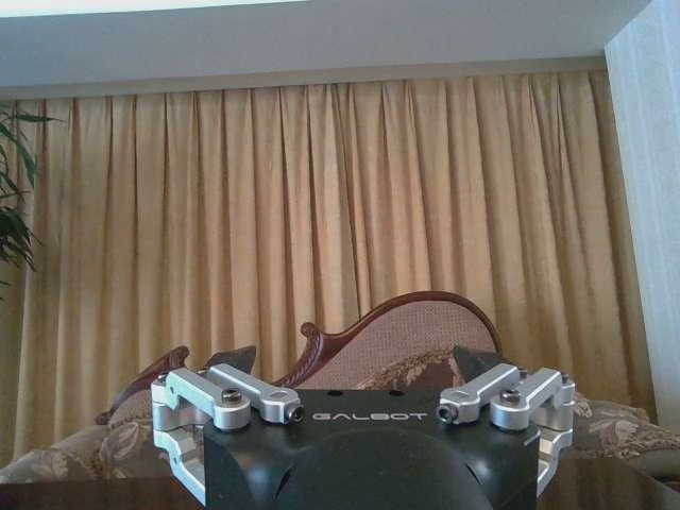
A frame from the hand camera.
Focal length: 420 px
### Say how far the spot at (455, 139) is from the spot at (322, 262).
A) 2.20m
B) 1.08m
B)

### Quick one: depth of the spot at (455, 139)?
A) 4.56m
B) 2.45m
B)

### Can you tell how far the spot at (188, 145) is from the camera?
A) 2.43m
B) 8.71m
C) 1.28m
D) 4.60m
A)

